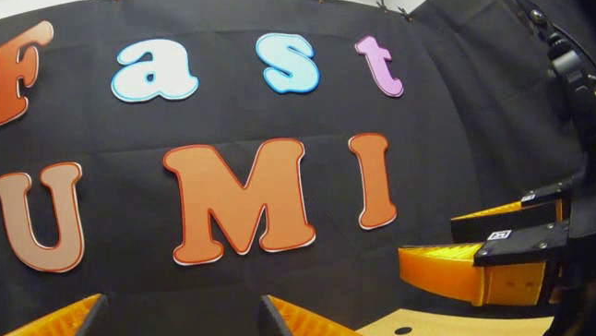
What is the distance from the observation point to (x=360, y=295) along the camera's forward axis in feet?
2.473

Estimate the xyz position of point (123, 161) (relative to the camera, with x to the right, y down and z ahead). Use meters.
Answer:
(-0.391, -0.019, 0.581)

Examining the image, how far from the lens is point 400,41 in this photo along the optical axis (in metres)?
1.086

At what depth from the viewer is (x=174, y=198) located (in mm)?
615

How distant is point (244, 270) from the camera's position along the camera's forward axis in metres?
0.645

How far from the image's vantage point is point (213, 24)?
0.771 m

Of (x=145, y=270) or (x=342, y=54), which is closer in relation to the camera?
(x=145, y=270)

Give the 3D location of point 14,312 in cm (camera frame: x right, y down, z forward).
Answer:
(-65.7, 43.9, 39.3)

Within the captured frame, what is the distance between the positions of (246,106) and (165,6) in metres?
0.468

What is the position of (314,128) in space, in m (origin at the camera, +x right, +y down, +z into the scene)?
(0.047, -0.117, 0.793)

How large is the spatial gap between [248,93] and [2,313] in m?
0.953

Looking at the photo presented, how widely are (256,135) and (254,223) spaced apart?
9.62 inches

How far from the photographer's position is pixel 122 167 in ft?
1.892

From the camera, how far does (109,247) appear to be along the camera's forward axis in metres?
0.535

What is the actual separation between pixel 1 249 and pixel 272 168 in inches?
29.11

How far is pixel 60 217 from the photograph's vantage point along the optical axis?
501 mm

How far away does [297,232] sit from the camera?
704mm

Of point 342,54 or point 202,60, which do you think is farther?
point 342,54

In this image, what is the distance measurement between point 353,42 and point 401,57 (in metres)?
0.227

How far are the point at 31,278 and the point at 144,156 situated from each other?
46.4 centimetres

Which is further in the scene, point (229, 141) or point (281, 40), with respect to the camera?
point (281, 40)
